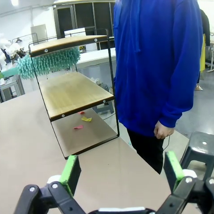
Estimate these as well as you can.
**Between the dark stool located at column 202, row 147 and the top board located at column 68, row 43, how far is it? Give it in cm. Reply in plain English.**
Best guess: 109.8 centimetres.

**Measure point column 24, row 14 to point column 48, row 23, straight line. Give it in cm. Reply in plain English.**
Around 111.8 centimetres.

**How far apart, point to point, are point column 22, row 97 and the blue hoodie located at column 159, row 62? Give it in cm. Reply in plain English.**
Around 94.2 centimetres.

